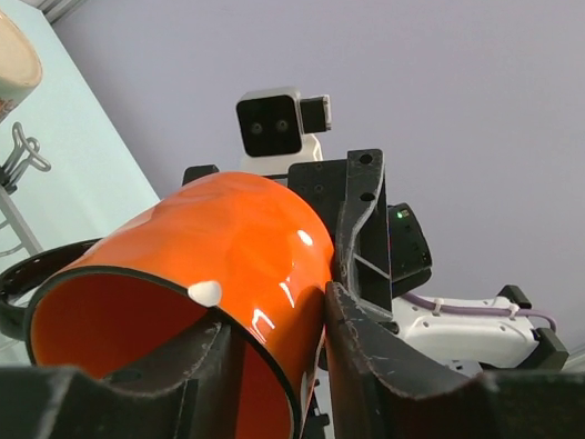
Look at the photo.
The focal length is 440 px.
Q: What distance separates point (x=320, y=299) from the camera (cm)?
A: 13.6
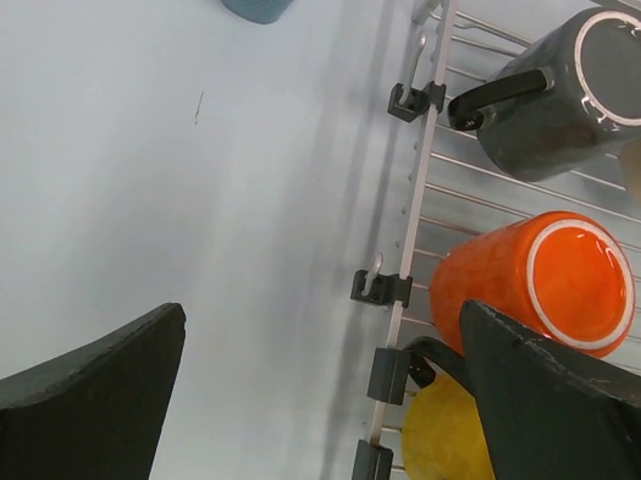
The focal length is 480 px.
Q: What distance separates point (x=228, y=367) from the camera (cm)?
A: 31.8
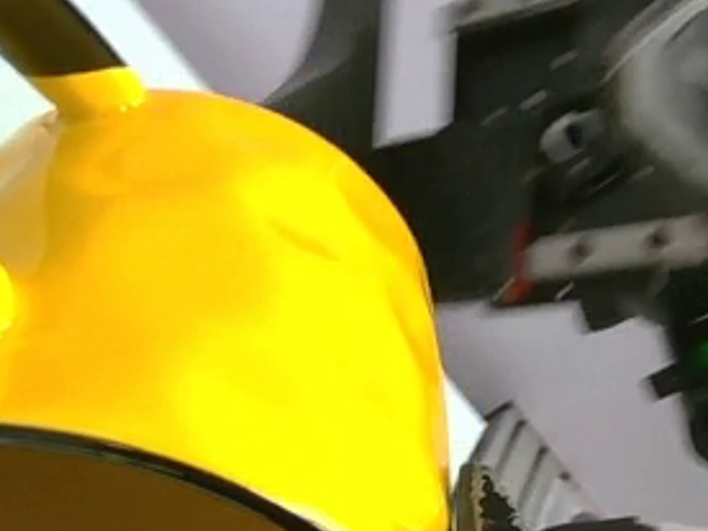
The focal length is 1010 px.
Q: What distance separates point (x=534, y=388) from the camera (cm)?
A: 80.5
